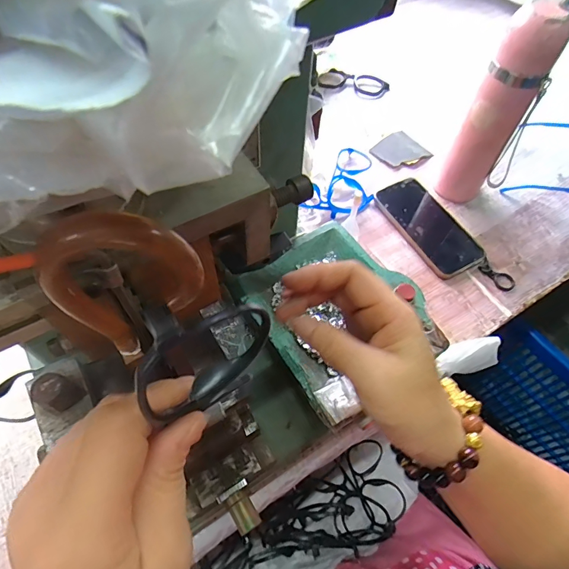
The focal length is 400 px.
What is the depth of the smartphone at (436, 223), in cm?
54.5
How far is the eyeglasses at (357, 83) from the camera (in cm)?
71.0
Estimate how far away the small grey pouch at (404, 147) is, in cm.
62.3
